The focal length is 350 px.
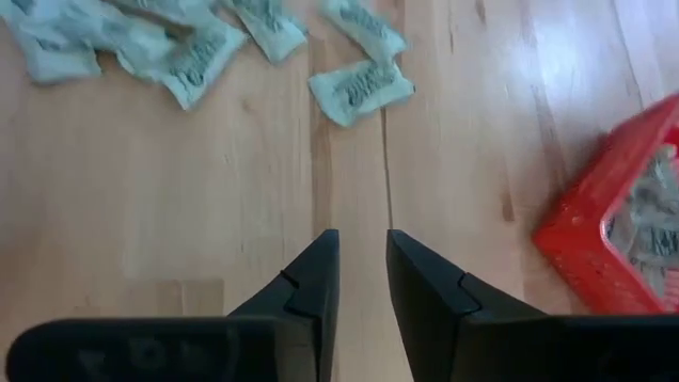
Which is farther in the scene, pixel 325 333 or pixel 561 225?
pixel 561 225

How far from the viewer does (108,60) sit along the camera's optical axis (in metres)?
0.166

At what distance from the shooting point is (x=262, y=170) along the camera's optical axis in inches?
7.03

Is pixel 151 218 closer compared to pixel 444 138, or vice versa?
pixel 151 218

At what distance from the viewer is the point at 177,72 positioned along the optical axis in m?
0.166

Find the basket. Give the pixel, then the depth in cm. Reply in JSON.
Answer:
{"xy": [628, 222], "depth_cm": 20.3}

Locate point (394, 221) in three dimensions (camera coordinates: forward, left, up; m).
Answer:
(0.194, -0.031, -0.017)

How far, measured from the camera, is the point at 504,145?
9.00 inches

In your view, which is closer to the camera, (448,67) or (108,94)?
(108,94)

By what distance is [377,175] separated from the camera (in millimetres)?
197

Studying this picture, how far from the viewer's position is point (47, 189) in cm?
14.9

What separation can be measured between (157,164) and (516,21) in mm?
262

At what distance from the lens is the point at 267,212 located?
0.574ft

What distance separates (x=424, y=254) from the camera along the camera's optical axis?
87 mm

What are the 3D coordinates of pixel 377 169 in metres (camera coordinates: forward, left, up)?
(0.198, -0.021, 0.012)

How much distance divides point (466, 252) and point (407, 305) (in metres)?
0.132

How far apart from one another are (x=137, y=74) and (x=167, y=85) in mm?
19
